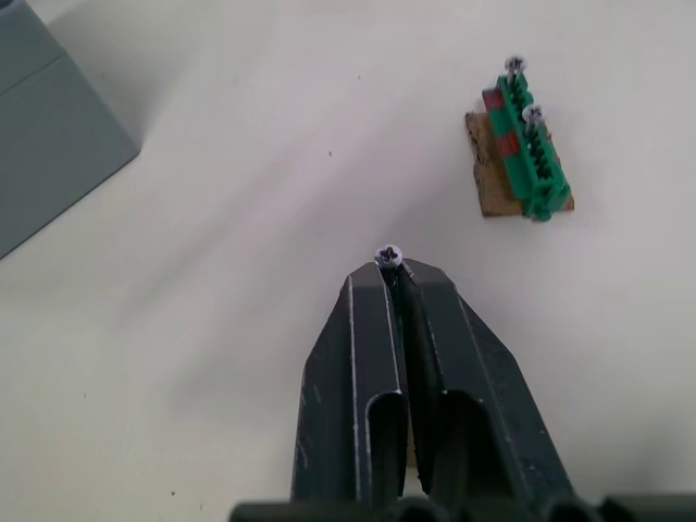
Operator: Of the point at <369, 336> and the point at <184, 234>, which lies nearer to the camera?
Robot: the point at <369, 336>
Operator: Of the screw located at <389, 256> and the point at <370, 150>, which lies nearer to the camera?
Robot: the screw located at <389, 256>
Operator: Is the point at <35, 111> less than 200 millimetres out from the lens?
Robot: yes
Operator: I'm wondering how far the point at <194, 325> is from the screw located at <389, 256>. Say it as you would aloud.
Robot: fifty-seven millimetres
Operator: I'd like the distance from the camera to the point at <123, 457>. Say it as you would aloud.
Robot: one hundred two millimetres
Operator: Compute the depth of the point at <194, 325> in camera coordinates. Say it as you would aloud.
Robot: one hundred sixteen millimetres
Operator: Judging from the image, how far is the point at <370, 150> from the point at <35, 111>? Say it as you would aloud.
Robot: ninety-seven millimetres
